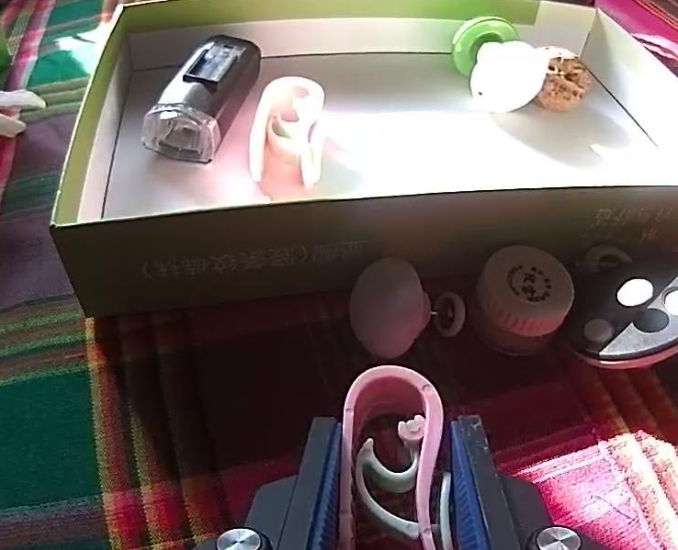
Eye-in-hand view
Query: For my depth test, please say which of the spot at pixel column 666, row 454 and the spot at pixel column 188, row 31 is the farther object.
Result: My answer is the spot at pixel column 188, row 31.
Query: Which sits further from the lens, the spot at pixel column 673, row 244 or the spot at pixel column 633, row 185?
Result: My answer is the spot at pixel column 673, row 244.
Query: Along the viewing direction, how far away is the spot at pixel column 292, row 228? Answer in cm.
Result: 14.0 cm or so.
Query: Need to know how much deeper the spot at pixel column 517, row 109 is than the spot at pixel column 618, row 266. Answer in cm.
Result: My estimate is 7.2 cm.
Query: Roughly how far is the spot at pixel column 517, row 109 from the spot at pixel column 673, row 244 in the actual scene? Answer in cm.
Result: roughly 9.5 cm
